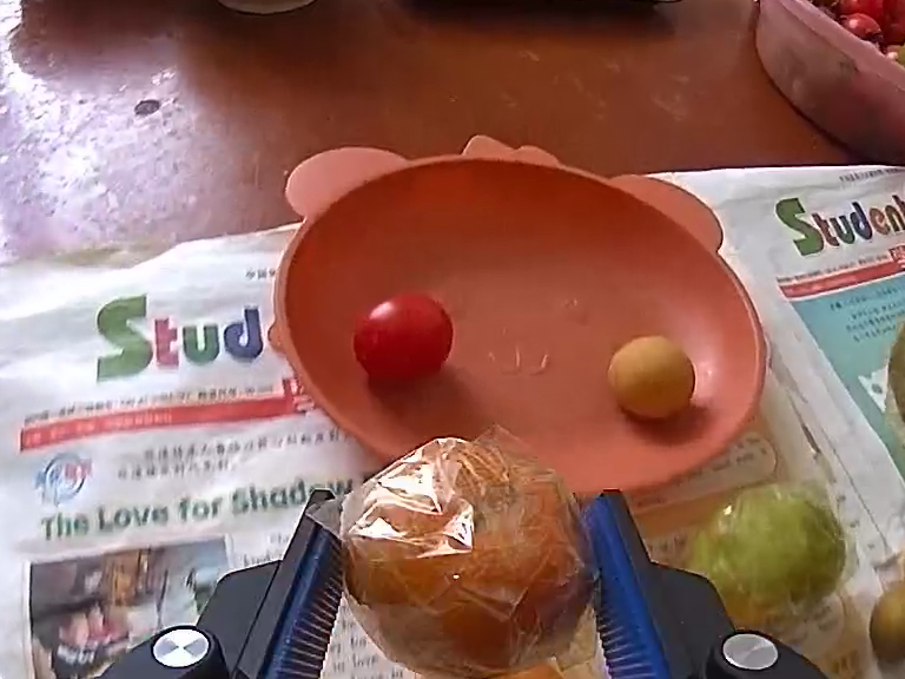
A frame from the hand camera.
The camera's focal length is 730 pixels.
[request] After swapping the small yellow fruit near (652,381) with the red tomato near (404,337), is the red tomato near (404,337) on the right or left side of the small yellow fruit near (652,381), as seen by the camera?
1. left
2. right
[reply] 2.
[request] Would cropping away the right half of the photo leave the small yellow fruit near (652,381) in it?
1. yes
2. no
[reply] 2.
